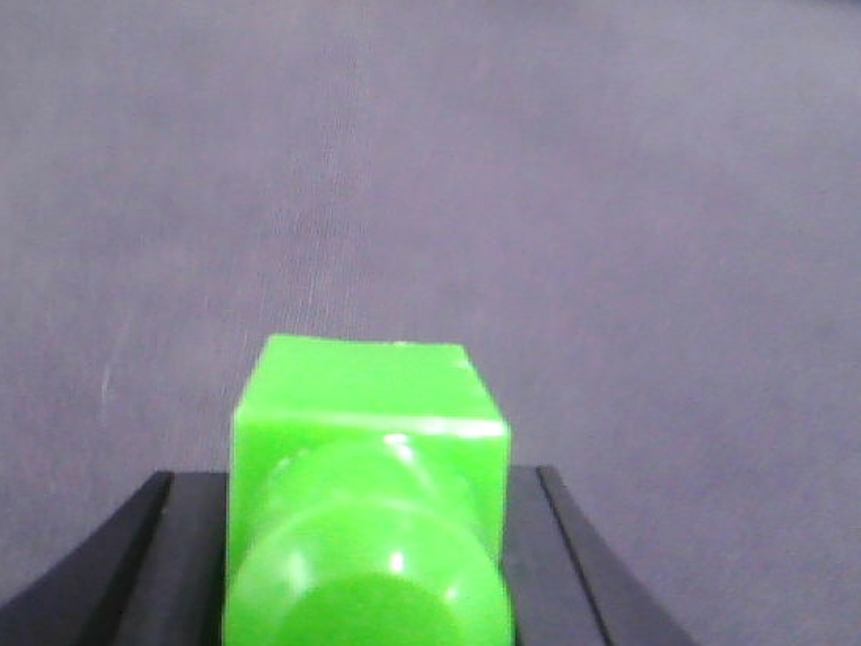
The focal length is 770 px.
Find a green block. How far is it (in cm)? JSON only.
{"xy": [366, 601], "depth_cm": 7.7}
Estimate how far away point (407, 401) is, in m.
0.10
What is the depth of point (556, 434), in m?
0.36
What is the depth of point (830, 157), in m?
0.57
